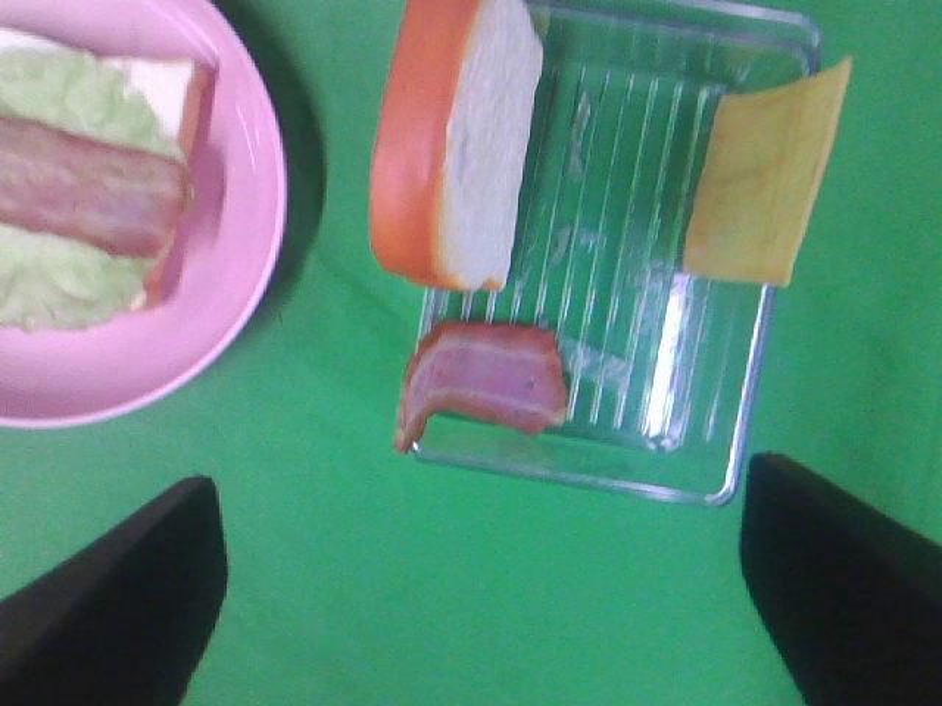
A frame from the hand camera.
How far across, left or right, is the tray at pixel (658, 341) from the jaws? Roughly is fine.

To line the gripper up with the tray, it needs to move 9 centimetres to the right.

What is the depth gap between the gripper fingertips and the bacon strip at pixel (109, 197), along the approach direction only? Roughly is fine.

To be level with the bacon strip at pixel (109, 197), the gripper must still advance 20 centimetres.

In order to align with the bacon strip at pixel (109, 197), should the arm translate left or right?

Compared with the jaws, the bacon strip at pixel (109, 197) is off to the left.

